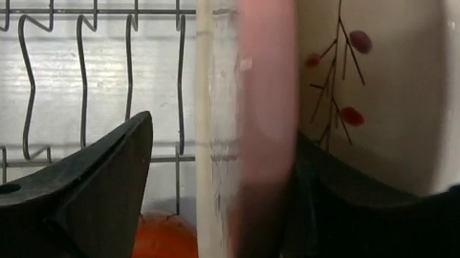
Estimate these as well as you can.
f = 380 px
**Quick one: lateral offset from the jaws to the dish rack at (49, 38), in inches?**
5 in left

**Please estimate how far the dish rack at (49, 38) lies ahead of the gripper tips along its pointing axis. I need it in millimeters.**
123 mm

